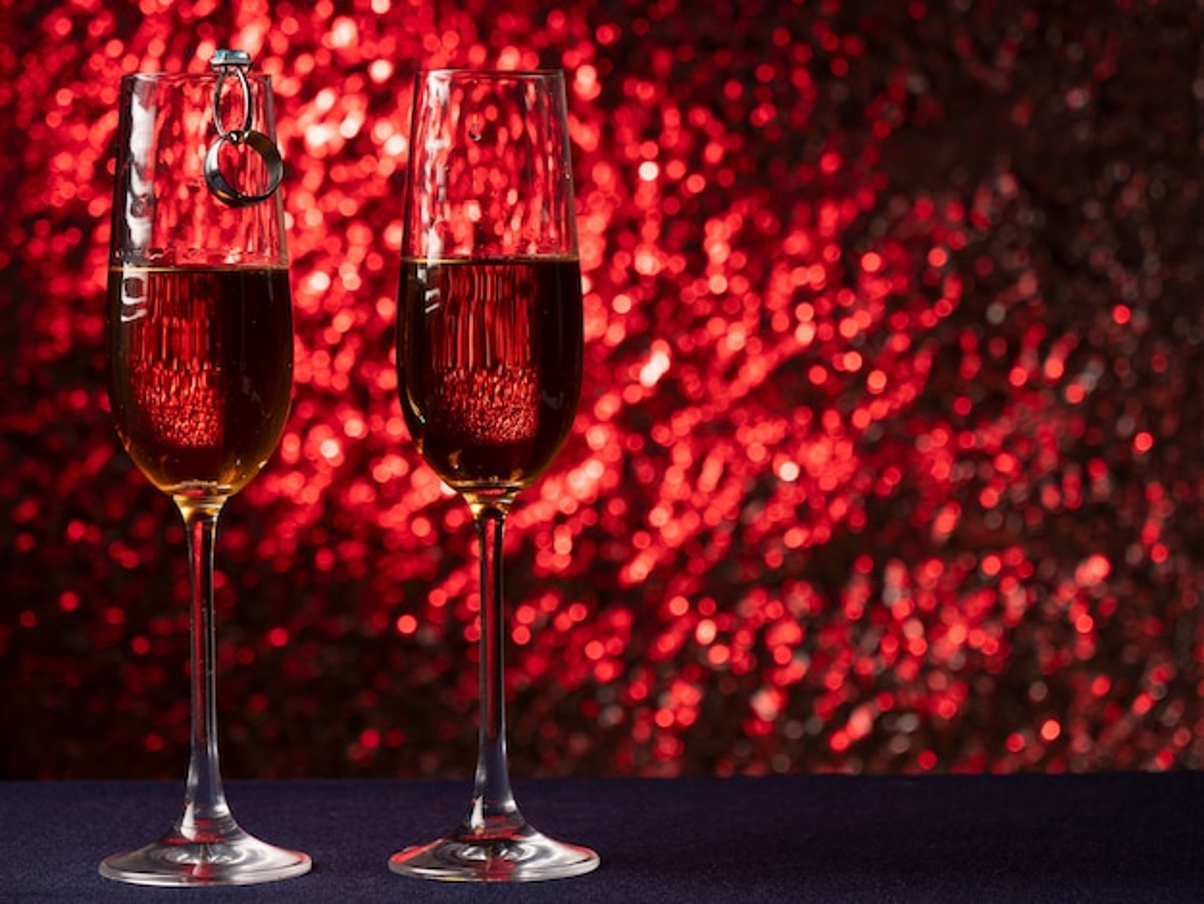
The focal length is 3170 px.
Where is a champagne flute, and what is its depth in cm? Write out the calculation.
Location: (199, 379)
Edge pixels: (204, 881), (216, 56)
Span in the image = √((216 - 204)² + (881 - 56)²) = 825 px
Physical span ≈ 22.9 cm
Distance from the camera = focal length · physical span / span in the image = 3170 · 22.9 / 825 = 88.0 cm
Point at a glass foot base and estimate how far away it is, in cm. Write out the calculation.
Location: (206, 862)
Edge pixels: (100, 864), (310, 860)
Span in the image = √((310 - 100)² + (864 - 860)²) = 210 px
Physical span ≈ 5.7 cm
Distance from the camera = focal length · physical span / span in the image = 3170 · 5.7 / 210 = 86.0 cm
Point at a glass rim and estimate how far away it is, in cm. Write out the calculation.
Location: (189, 77)
Edge pixels: (122, 77), (270, 77)
Span in the image = 270 - 122 = 148 px
Physical span ≈ 4.1 cm
Distance from the camera = focal length · physical span / span in the image = 3170 · 4.1 / 148 = 87.8 cm
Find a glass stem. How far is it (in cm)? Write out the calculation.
Location: (202, 662)
Edge pixels: (199, 501), (206, 839)
Span in the image = √((206 - 199)² + (839 - 501)²) = 338 px
Physical span ≈ 9.5 cm
Distance from the camera = focal length · physical span / span in the image = 3170 · 9.5 / 338 = 89.1 cm
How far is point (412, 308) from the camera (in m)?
0.885
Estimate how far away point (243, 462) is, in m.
0.887
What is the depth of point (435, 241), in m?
0.885
